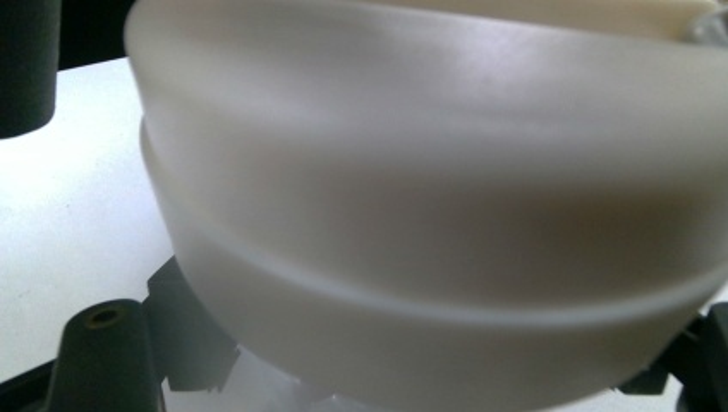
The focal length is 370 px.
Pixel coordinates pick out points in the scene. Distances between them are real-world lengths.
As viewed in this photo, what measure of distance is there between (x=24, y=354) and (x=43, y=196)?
0.107 m

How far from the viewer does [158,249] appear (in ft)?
0.548

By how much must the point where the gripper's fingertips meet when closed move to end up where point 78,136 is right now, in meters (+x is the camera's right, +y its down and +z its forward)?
(-0.196, -0.055, 0.131)

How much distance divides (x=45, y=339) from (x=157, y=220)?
0.214 ft

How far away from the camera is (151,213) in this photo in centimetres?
18.6

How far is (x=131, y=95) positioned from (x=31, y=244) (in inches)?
6.56

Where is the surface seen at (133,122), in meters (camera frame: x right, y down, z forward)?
(-0.160, -0.059, 0.259)

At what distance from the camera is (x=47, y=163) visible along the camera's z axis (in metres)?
0.218

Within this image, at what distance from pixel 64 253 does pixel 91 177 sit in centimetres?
6.1

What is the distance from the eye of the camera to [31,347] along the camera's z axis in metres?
0.129

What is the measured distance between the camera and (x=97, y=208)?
0.188 m

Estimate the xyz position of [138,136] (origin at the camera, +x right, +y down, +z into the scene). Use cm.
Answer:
(-14.9, -4.7, 24.5)

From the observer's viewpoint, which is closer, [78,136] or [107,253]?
[107,253]

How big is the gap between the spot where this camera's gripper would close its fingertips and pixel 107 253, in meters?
0.135

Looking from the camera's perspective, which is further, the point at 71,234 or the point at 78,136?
the point at 78,136

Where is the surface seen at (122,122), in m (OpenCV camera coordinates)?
(-0.167, -0.059, 0.258)

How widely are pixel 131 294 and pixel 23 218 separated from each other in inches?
3.43

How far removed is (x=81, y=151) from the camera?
22.9 cm

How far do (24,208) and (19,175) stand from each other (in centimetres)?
3.5

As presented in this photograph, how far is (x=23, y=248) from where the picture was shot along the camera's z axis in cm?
16.7

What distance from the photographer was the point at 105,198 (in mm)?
195

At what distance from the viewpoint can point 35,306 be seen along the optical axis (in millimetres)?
143
